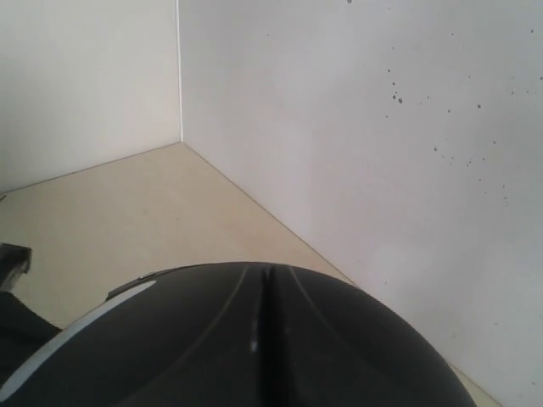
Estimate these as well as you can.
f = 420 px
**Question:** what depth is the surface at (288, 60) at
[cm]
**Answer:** 57.8

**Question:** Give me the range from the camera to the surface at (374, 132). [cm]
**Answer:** 50.6

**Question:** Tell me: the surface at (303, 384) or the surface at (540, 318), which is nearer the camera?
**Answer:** surface at (303, 384)

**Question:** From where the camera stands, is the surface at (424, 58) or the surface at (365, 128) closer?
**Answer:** surface at (424, 58)

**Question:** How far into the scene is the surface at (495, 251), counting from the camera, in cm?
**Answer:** 44.3

